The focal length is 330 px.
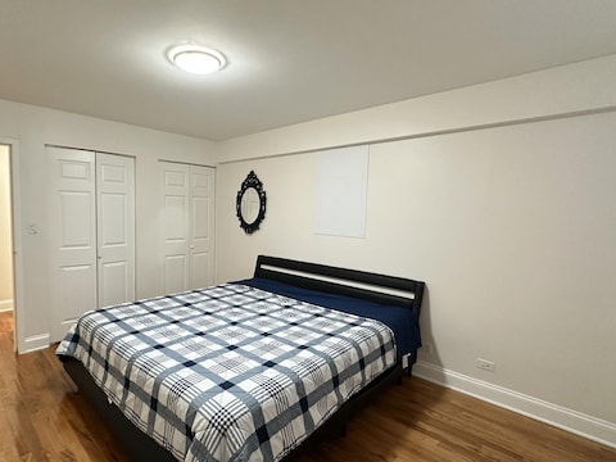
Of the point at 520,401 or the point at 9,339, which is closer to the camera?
the point at 520,401

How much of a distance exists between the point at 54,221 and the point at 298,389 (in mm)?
3042

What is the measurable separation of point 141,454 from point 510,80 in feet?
10.9

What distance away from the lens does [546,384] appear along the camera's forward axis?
2.58 metres

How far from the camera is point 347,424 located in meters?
2.26

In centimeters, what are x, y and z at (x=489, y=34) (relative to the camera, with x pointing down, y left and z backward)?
(-107, -97, -194)

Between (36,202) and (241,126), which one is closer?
(36,202)

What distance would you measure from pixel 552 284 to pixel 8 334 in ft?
16.9

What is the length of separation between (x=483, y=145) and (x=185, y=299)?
9.18 ft

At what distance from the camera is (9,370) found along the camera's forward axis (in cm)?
259

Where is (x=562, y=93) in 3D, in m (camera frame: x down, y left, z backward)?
(-0.90, -1.64, -2.40)

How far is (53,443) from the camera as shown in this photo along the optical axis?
1.84 m

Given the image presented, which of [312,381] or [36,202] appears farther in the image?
[36,202]

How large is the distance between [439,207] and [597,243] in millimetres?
991

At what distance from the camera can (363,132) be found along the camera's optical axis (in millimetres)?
3253

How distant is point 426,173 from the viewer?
9.95ft

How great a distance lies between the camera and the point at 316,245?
148 inches

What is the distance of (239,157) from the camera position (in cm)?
439

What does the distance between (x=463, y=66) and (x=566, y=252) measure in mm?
1439

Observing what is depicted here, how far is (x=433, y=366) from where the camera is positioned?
3.04 m

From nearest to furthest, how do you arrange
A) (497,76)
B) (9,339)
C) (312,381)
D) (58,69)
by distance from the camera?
(312,381), (58,69), (497,76), (9,339)

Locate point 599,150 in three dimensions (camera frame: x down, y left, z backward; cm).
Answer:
(-51, -185, -239)

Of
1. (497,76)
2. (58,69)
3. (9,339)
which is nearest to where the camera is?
(58,69)
